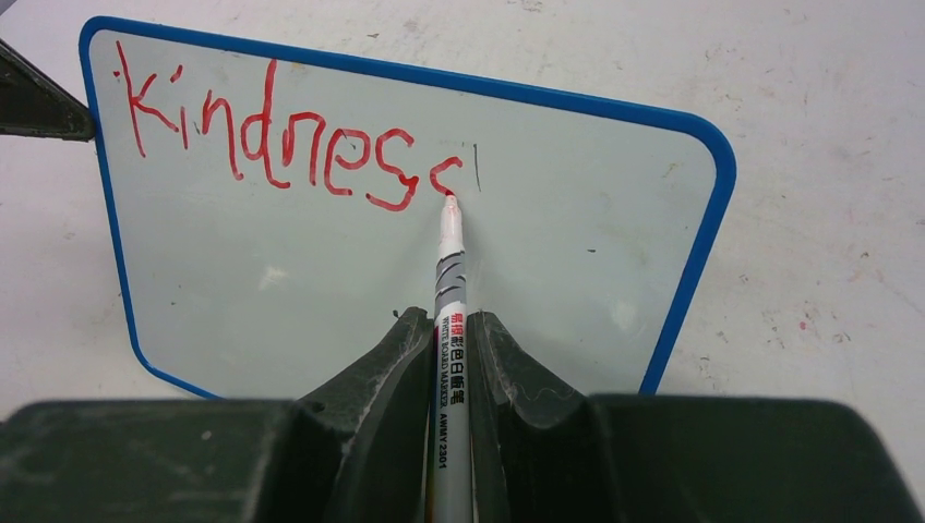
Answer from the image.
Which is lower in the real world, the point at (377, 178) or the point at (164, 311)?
It's the point at (164, 311).
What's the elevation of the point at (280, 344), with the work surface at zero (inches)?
It's 2.8 inches up.
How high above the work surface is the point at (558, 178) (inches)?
It's 6.5 inches up.
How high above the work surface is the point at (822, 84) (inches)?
Its height is 0.0 inches.
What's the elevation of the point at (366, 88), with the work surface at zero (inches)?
Its height is 6.9 inches.
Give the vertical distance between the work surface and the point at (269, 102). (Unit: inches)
It's 6.5 inches up.
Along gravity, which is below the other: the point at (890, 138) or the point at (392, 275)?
The point at (890, 138) is lower.
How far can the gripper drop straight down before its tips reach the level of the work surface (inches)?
The tips are 6.7 inches up.
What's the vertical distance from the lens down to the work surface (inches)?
It's 12.2 inches up.
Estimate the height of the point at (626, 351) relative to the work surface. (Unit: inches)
It's 4.8 inches up.
